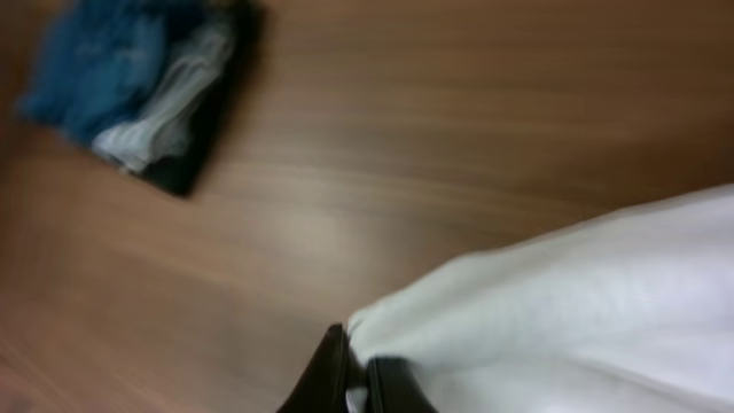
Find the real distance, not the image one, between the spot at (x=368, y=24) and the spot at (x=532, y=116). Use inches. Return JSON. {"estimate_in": 8.1}
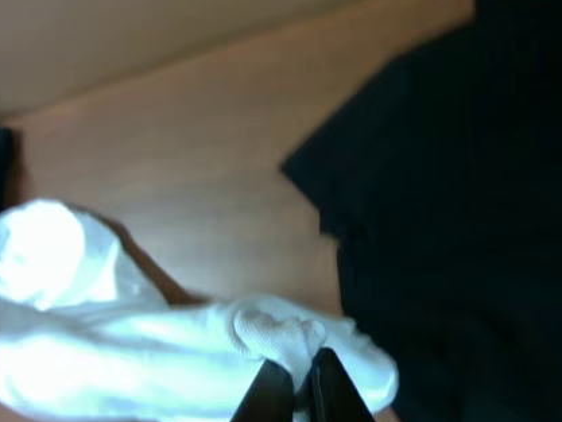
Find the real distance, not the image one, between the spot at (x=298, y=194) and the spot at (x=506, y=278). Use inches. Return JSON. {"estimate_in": 8.5}
